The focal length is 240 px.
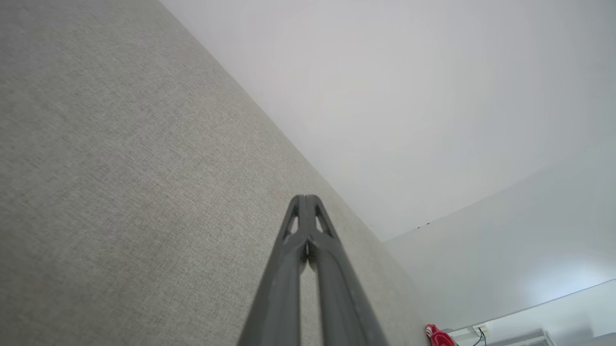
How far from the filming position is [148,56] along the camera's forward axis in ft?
0.878

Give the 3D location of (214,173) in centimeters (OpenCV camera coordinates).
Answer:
(-9.6, 0.9, 24.5)

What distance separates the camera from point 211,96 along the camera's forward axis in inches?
12.57

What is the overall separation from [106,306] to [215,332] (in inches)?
2.93

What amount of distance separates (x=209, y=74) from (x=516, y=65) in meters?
0.692

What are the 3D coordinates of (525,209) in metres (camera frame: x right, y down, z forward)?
(0.713, 0.149, 0.749)

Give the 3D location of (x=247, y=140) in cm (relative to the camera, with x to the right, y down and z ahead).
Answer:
(-8.2, -3.3, 32.8)

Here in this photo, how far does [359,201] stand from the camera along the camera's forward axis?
0.788 m

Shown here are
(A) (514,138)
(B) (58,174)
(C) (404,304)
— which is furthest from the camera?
(A) (514,138)

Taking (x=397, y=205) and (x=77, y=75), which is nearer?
(x=77, y=75)

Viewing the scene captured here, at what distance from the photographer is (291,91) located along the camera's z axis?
1.956ft

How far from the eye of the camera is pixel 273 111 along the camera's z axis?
623 mm

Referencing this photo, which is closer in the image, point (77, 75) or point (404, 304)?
point (77, 75)

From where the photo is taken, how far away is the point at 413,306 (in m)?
0.513

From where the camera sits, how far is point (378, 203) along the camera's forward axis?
2.605 feet

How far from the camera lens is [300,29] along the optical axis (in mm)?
523

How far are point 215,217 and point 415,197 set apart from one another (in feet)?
2.343

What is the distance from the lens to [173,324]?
152 mm

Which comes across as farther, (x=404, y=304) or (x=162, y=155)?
(x=404, y=304)

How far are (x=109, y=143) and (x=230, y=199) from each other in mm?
111

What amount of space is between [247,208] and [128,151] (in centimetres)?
11.9

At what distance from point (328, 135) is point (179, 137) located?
0.469 meters

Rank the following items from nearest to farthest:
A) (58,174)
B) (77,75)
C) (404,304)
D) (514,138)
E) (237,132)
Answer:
(58,174), (77,75), (237,132), (404,304), (514,138)
